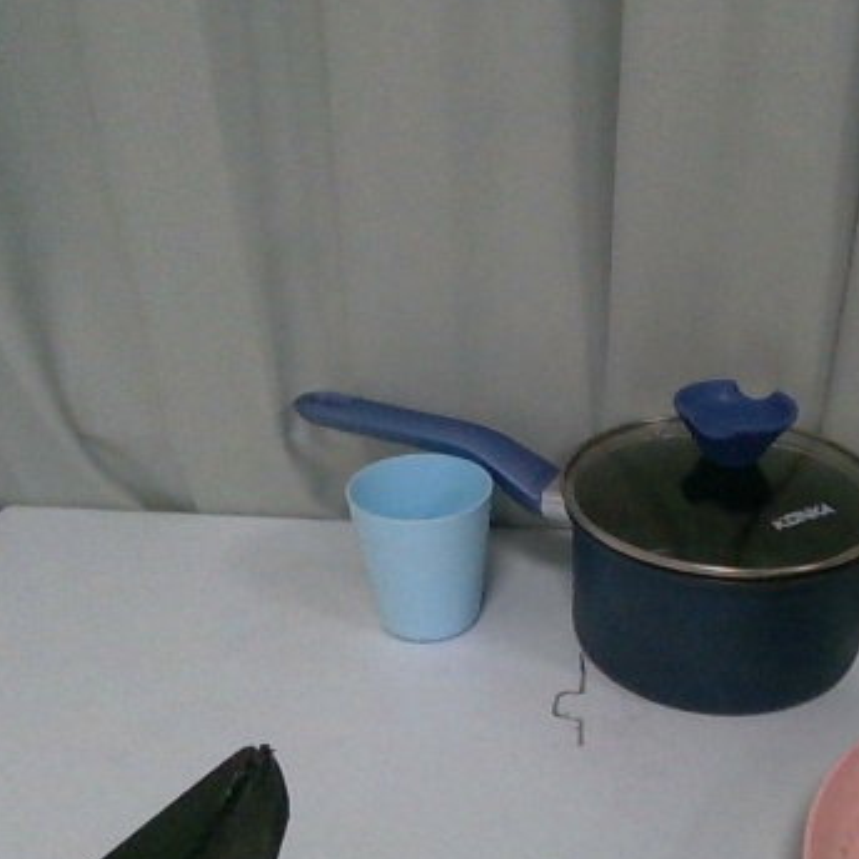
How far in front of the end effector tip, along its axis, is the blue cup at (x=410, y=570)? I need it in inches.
~14.4 inches.
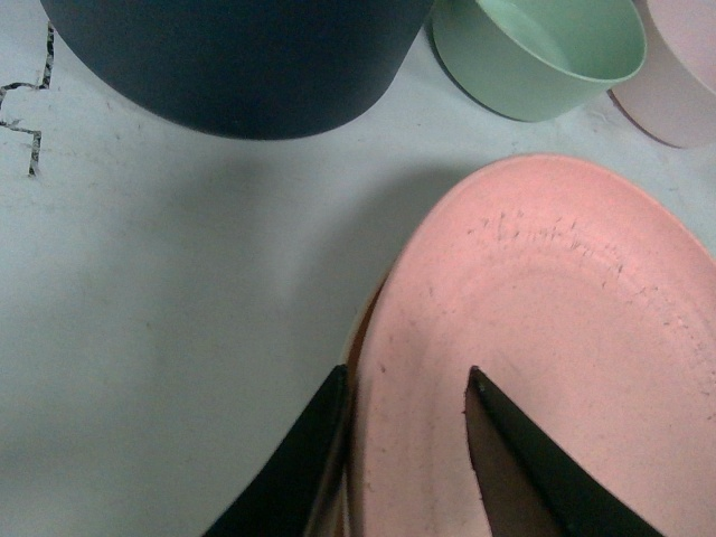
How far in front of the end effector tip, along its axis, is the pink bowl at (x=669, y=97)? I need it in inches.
~8.0 inches.
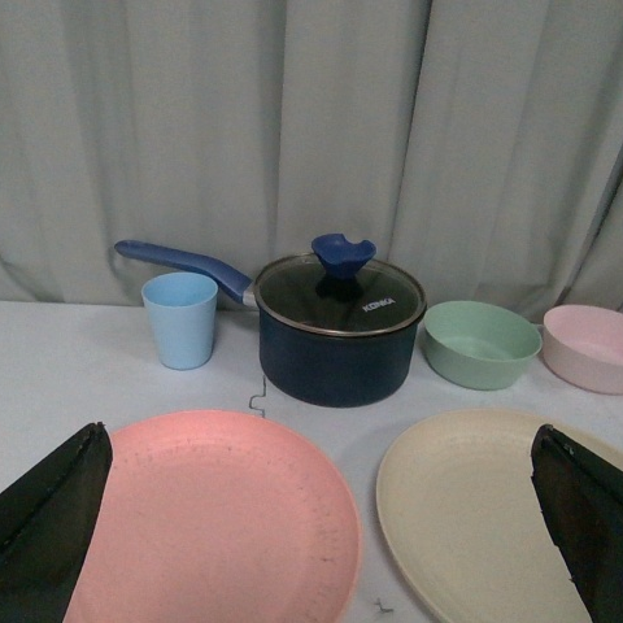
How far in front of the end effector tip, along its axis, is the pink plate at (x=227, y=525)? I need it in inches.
~7.0 inches.
